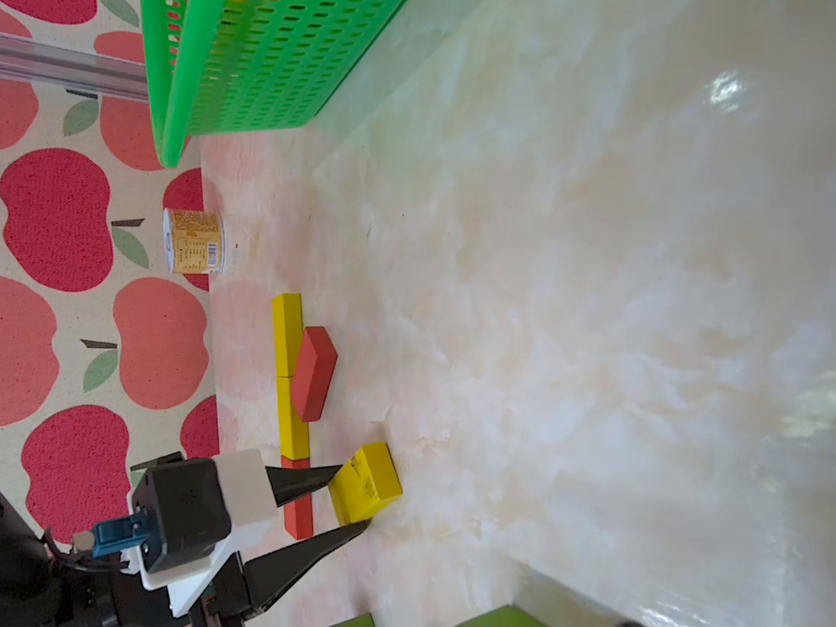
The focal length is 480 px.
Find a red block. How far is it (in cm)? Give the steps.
Pixel: (316, 364)
Endpoints: (303, 419), (324, 328)
Size in the image = sqrt((324 - 303)^2 + (419 - 328)^2) = 93 px
True size: about 6.3 cm
Distance = focal length * true size / size in the image = 480 * 6.3 / 93 = 32.5 cm
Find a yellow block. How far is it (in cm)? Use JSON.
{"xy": [364, 489], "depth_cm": 26.7}
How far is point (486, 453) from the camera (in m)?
0.196
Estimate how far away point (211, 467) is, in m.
0.219
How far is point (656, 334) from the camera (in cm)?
13.2
